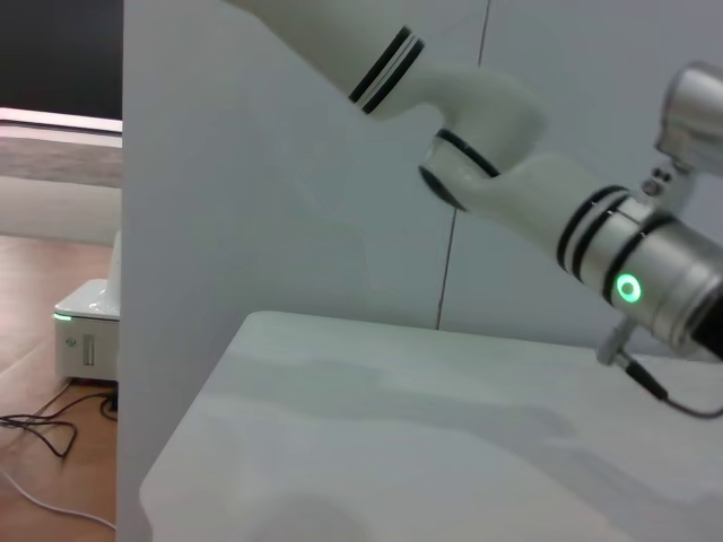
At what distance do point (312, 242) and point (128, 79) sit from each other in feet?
0.903

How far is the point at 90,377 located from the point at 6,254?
70.69 inches

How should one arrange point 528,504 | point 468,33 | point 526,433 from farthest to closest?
point 468,33 → point 526,433 → point 528,504

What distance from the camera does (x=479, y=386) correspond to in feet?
2.185

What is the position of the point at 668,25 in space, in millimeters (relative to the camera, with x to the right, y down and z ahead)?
(318, -264, 735)

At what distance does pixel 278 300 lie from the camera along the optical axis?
2.759 feet

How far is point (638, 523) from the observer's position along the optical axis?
1.512ft

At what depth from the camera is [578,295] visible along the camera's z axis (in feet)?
2.700

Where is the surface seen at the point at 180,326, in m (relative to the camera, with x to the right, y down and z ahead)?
(-0.236, 0.067, 0.860)

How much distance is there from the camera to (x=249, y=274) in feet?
2.735

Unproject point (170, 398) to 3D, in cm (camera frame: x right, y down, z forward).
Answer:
(-25.7, 16.2, 89.0)

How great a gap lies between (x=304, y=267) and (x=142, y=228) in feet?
0.651

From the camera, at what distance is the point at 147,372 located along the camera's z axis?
2.892 feet

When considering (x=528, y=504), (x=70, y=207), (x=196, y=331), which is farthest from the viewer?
(x=70, y=207)

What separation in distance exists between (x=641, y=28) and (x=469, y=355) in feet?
1.294

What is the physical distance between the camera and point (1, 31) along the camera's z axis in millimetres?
5038

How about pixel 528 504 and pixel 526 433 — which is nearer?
pixel 528 504

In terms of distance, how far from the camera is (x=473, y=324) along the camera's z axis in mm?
838

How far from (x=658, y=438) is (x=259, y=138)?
51.5cm

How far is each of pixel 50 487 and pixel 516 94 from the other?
5.630 feet

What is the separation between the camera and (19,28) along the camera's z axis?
197.58 inches

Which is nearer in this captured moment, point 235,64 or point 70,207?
point 235,64
